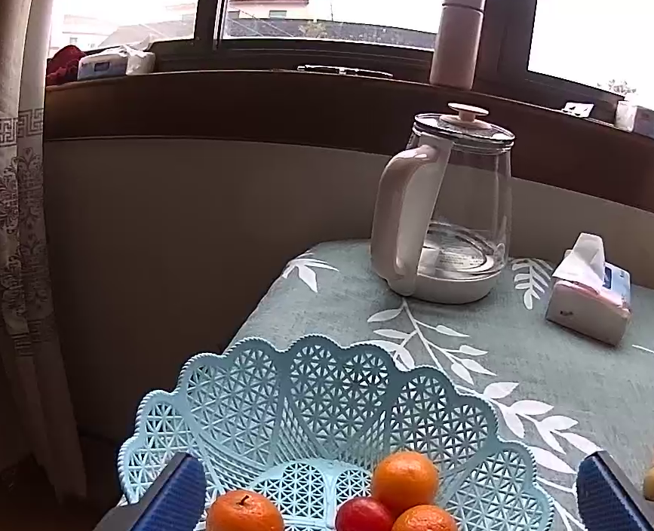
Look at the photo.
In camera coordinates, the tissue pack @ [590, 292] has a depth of 43.9 cm.
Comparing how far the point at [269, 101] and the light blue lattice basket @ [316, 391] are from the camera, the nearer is the light blue lattice basket @ [316, 391].
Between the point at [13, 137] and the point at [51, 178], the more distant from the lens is the point at [51, 178].
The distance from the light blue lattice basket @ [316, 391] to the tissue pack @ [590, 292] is 32.6 cm.
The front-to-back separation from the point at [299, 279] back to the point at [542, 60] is 22.2 cm.
